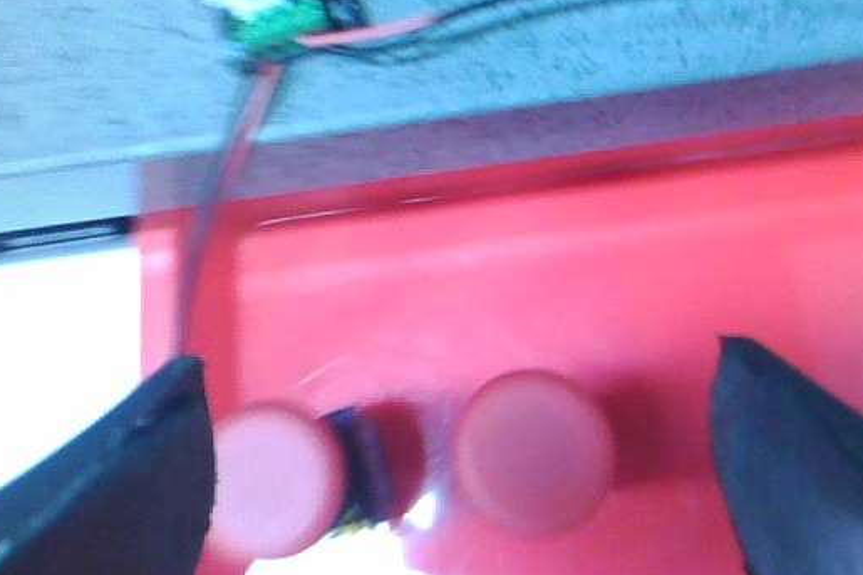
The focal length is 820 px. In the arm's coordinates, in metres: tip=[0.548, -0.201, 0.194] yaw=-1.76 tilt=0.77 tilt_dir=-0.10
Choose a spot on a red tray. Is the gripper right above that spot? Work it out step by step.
Red tray: at (602, 267)
Spot straight below the gripper: (506, 464)
Gap right in the image ≈ 0.033 m
Gap up in the image ≈ 0.069 m
Image right, in the arm's axes = (cos(yaw), sin(yaw)) = (cos(-1.76), sin(-1.76)) = (-0.188, -0.982)
Image up, in the arm's axes = (-sin(yaw), cos(yaw)) = (0.982, -0.188)
Move = gap right * image right + gap up * image up = 0.033 * (-0.188, -0.982) + 0.069 * (0.982, -0.188) = (0.062, -0.045) m
Goal = tip + move = (0.548, -0.201) + (0.062, -0.045) = (0.610, -0.246) m
Distance to move = sqrt(0.062^2 + (-0.045)^2) = 0.077 m
Lined up (within 0.02 m)? 0.077 >= 0.02, so no
